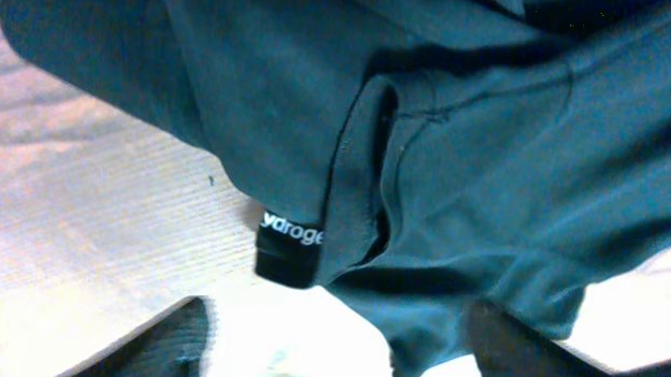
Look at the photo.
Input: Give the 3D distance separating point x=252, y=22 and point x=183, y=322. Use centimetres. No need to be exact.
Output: 9 centimetres.
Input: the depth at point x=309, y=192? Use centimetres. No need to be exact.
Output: 15 centimetres.
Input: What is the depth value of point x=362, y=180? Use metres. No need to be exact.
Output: 0.15 metres.
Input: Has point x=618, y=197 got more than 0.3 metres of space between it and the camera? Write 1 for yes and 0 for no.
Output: 0
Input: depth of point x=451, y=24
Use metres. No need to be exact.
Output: 0.13 metres.
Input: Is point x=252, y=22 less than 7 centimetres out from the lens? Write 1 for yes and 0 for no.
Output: 0
